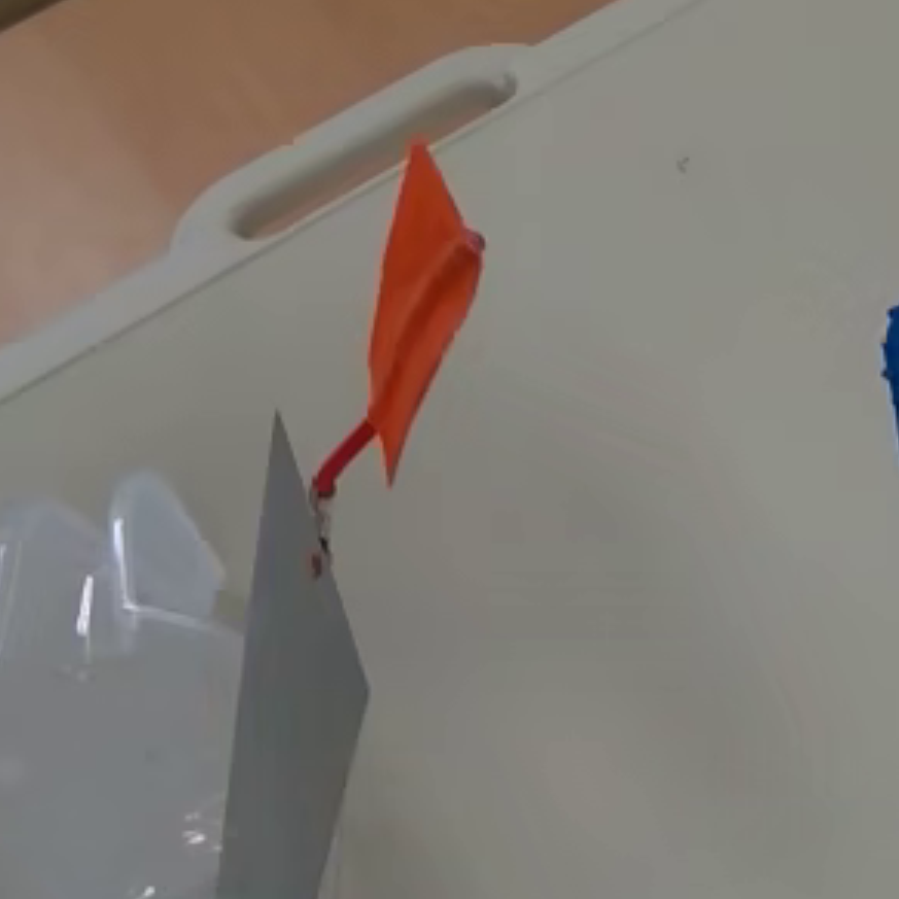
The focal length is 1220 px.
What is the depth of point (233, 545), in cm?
30.5
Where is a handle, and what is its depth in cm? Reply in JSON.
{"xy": [338, 156], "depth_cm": 39.3}
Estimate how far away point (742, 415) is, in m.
0.311
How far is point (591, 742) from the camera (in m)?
0.267
